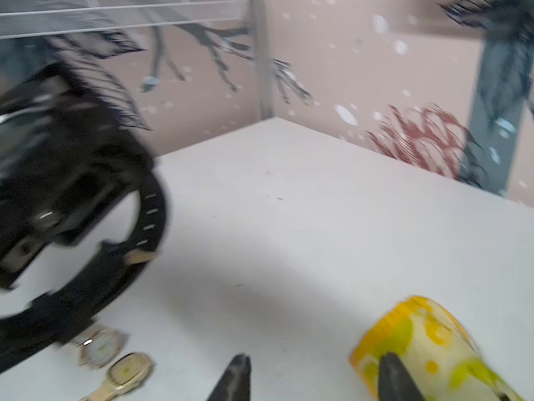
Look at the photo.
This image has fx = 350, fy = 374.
The beige watch at pixel (131, 369) lies roughly thirty-two centimetres from the fingertips.
